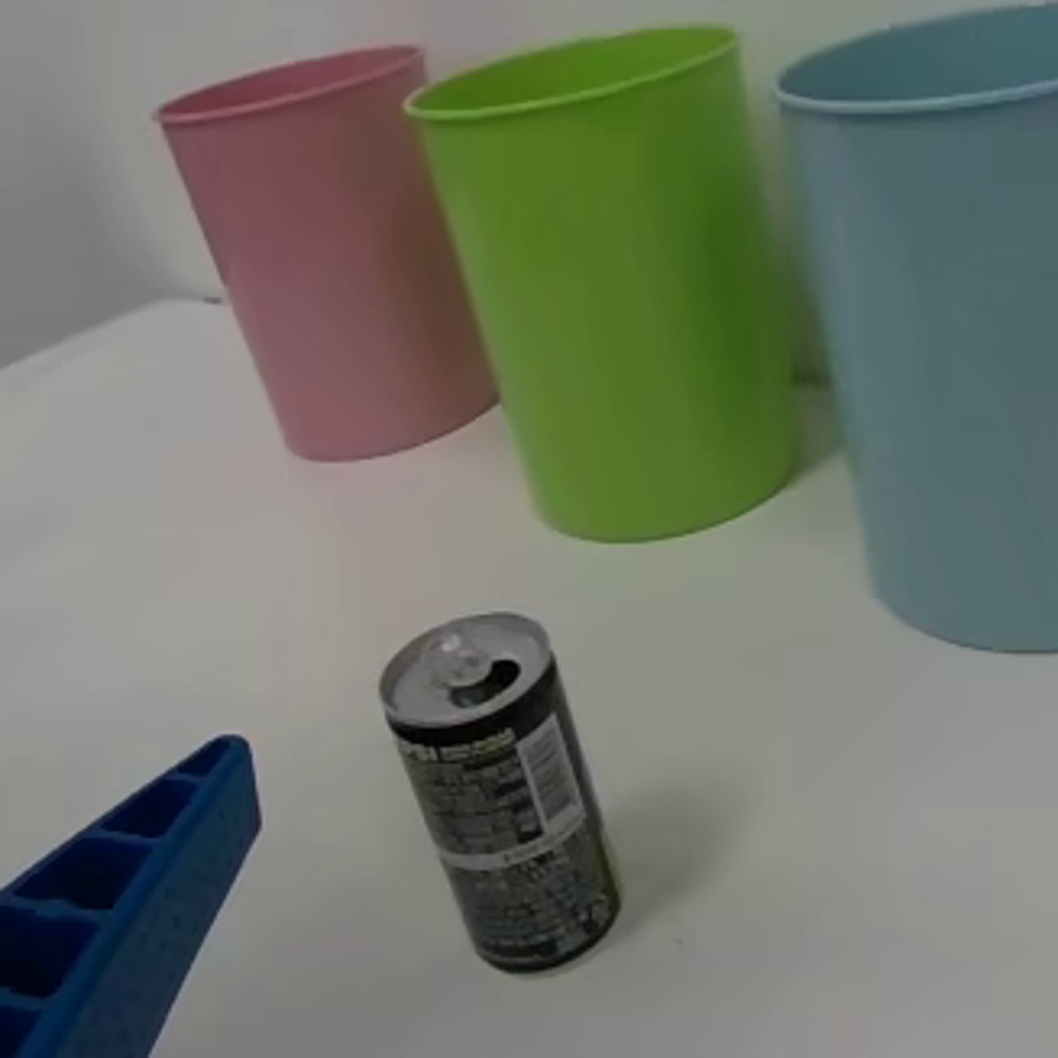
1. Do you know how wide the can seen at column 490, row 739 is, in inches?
1.9 inches
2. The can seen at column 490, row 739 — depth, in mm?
360 millimeters
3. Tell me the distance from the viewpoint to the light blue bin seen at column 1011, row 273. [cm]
42.6 centimeters
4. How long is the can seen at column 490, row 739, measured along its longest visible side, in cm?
11.2 centimeters
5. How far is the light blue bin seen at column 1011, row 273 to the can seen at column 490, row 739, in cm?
22.3 centimeters
